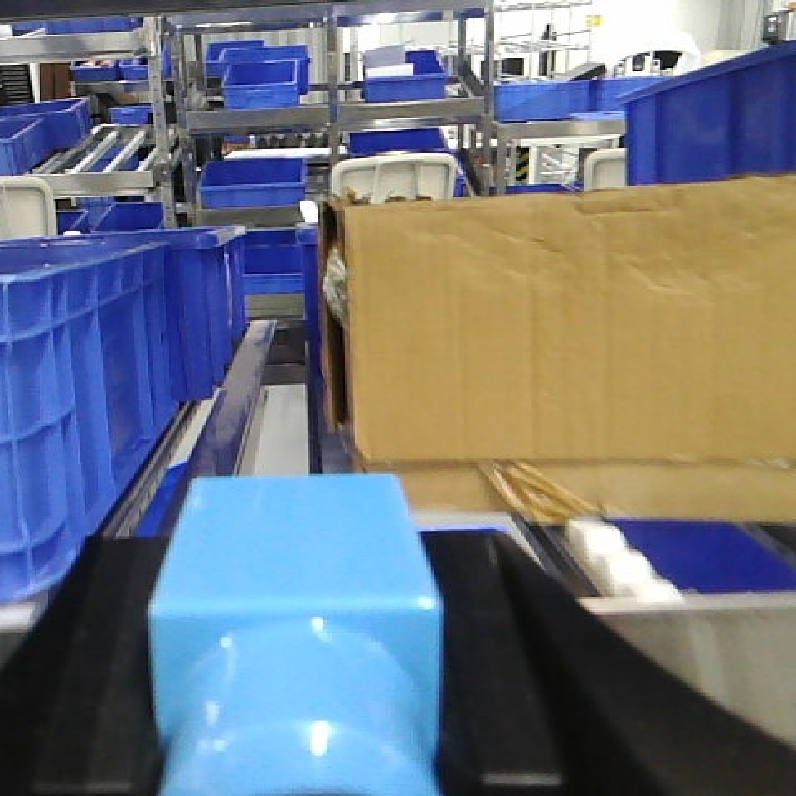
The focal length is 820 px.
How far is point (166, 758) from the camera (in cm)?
7.8
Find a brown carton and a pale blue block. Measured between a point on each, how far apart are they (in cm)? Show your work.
Brown carton: pixel (574, 324), depth ≈ 45.7 cm
Pale blue block: pixel (297, 630), depth ≈ 8.4 cm
Gap in the image plane ≈ 16.6 cm
Depth gap = 45.7 - 8.4 = 37.3 cm
Straight-line distance = √(gap in the image plane² + depth gap²) = √(16.6² + 37.3²) = 40.8 cm
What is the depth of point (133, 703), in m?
0.08
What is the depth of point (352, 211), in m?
0.46
